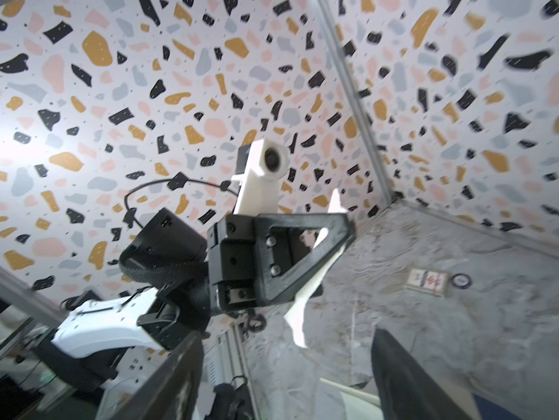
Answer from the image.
How far is the point at [270, 64] from where the picture was taken?
=> 66.8 cm, roughly.
Distance from the point at [420, 384] to the point at [405, 100]?
=> Looks like 69.4 cm.
How far from the point at [270, 39] is the point at [418, 294]?
=> Close to 73.8 cm.
the camera and the point at [420, 384] more than 4 cm apart? True or false?
=> True.
How far would I have to move to get from the point at [454, 44] to the point at [419, 23] in a straight line?
=> About 8.4 cm apart.
For the point at [454, 44] and the point at [270, 39], whose distance to the camera is larger?
=> The point at [270, 39] is deeper.
What distance separates the point at [418, 294] from the camera?
=> Somewhere near 56.4 cm.
